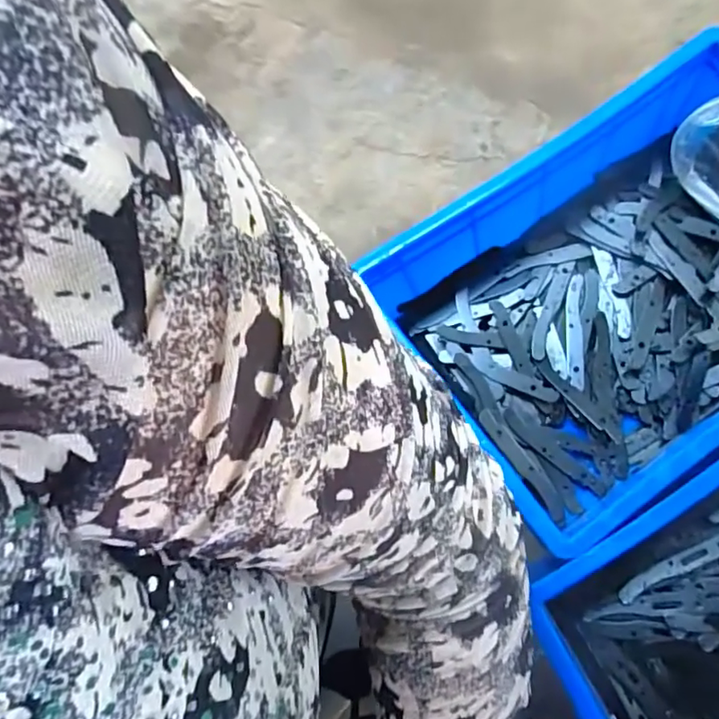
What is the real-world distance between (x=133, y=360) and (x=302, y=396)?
45 millimetres

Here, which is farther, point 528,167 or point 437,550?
point 528,167

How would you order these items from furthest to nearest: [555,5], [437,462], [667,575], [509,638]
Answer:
[555,5] > [667,575] > [509,638] > [437,462]

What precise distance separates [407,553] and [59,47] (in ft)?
0.509

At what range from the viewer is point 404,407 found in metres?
0.166

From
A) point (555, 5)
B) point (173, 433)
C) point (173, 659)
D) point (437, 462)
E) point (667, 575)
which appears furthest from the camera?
point (555, 5)

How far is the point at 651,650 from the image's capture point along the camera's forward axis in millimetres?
422

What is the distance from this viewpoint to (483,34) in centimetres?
157.3

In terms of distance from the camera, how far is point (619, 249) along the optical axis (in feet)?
1.717

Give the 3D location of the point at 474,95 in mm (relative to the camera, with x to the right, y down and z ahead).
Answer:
(319, -699, 1433)

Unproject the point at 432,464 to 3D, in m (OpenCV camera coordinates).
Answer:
(0.026, 0.035, 0.178)

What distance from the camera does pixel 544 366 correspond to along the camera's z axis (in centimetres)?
52.0

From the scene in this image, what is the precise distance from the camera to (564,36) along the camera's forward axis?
1.493m

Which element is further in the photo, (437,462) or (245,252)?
(437,462)

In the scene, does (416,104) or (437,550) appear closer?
(437,550)

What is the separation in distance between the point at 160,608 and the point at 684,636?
1.490 feet

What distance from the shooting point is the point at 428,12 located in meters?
1.610

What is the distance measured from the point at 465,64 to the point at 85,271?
70.63 inches

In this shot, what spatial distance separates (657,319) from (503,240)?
0.571ft

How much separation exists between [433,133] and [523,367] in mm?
1142

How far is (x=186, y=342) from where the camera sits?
113 mm

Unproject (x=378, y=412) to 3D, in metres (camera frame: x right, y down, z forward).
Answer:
(0.007, 0.015, 0.156)

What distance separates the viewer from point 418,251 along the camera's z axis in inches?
19.20
